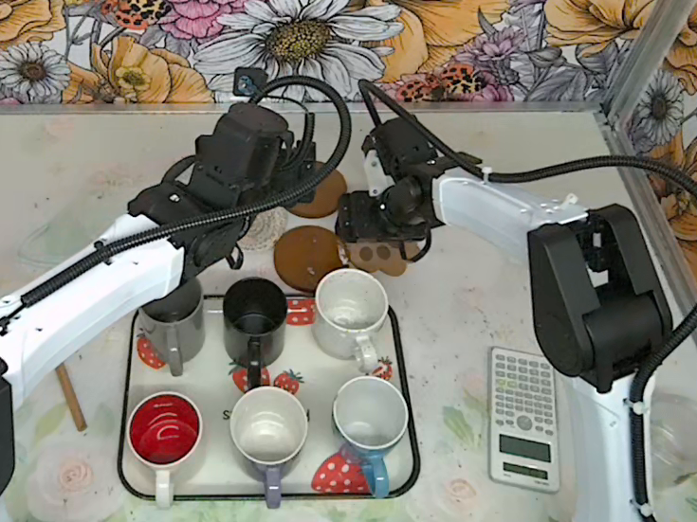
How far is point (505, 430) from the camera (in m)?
0.871
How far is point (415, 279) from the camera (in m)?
1.025
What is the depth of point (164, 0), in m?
1.122
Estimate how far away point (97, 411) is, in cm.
90.2
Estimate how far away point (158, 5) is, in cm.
113.0
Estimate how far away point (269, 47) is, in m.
1.196
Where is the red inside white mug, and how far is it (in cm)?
(164, 429), 86.0 cm
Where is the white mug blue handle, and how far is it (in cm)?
(369, 412), 87.2 cm
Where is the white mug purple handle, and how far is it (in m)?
(267, 425), 0.878 m
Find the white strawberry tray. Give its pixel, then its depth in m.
(307, 419), 0.802 m
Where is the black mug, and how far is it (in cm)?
(254, 309), 93.1 cm
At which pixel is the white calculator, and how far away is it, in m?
(524, 432), 0.873 m
